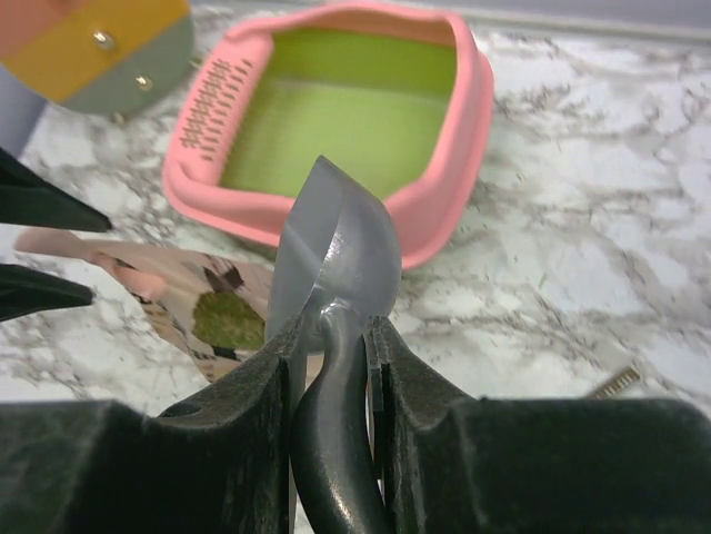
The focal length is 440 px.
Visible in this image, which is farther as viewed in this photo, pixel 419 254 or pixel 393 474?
pixel 419 254

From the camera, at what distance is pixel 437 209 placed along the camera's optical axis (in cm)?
41.2

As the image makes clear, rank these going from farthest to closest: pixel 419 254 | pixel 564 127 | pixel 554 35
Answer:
pixel 554 35
pixel 564 127
pixel 419 254

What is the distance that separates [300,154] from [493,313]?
1.056 ft

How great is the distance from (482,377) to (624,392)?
5.50 inches

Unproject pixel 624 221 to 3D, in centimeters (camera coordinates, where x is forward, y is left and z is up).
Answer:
(48.3, -29.8, 5.2)

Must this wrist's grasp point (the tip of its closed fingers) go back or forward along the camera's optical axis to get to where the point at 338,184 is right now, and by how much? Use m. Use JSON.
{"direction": "forward", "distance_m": 0.037}

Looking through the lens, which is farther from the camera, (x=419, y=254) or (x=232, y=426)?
(x=419, y=254)

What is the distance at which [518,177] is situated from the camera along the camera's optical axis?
0.522m

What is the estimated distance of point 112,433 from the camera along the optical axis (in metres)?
0.033

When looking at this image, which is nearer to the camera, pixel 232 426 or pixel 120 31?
pixel 232 426

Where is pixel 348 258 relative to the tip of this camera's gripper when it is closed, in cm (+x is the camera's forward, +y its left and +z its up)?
(1.6, -0.3, 2.2)

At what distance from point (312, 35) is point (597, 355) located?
49.4 centimetres

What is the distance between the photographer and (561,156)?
0.517 meters

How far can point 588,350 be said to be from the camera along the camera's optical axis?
45.6 centimetres

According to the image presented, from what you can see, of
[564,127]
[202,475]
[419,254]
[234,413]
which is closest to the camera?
[202,475]

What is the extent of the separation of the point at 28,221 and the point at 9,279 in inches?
2.50

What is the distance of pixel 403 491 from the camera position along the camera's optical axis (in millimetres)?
68

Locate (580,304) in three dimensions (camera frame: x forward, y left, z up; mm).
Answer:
(470, -241, -38)

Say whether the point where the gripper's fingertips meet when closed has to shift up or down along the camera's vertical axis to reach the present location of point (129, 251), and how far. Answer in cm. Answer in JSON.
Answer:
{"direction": "up", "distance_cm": 3.0}

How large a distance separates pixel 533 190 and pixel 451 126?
176mm

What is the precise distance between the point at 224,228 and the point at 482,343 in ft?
1.025

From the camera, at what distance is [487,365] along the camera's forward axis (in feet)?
1.552

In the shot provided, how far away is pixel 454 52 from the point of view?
19.29 inches

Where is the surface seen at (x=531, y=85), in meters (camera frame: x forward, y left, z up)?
(0.550, -0.221, 0.233)

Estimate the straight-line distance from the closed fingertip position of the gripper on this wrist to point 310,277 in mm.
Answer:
25

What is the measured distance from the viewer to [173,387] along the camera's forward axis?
54.0cm
